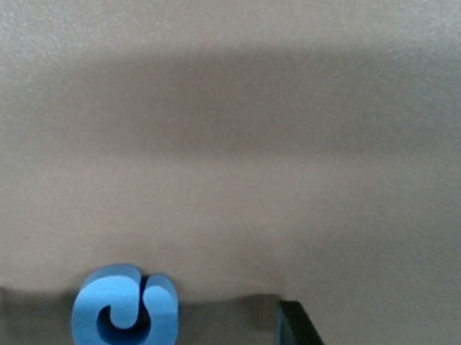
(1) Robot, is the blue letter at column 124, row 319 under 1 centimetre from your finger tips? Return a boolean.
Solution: False
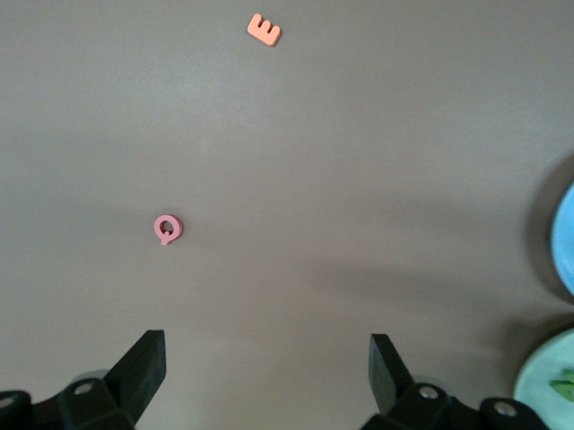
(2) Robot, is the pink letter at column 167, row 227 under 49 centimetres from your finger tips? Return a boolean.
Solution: True
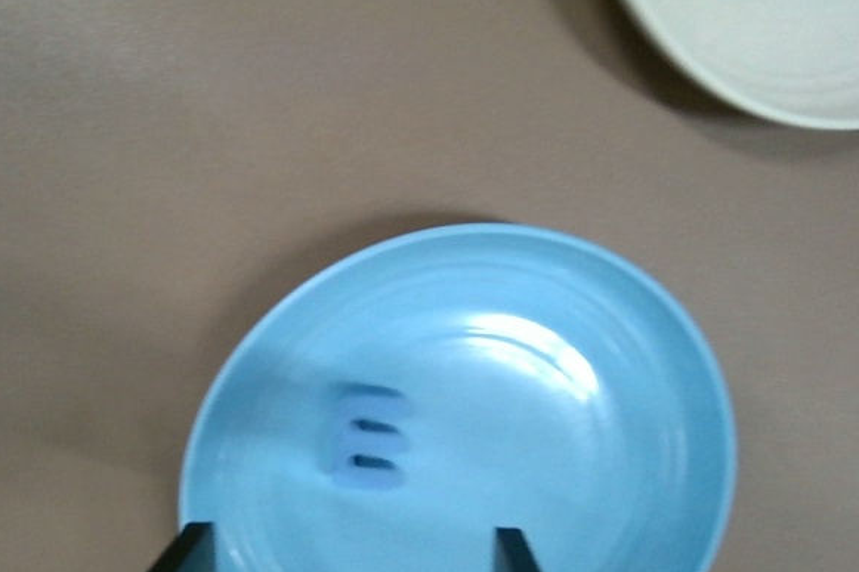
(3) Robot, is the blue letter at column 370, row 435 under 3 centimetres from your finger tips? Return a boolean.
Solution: False
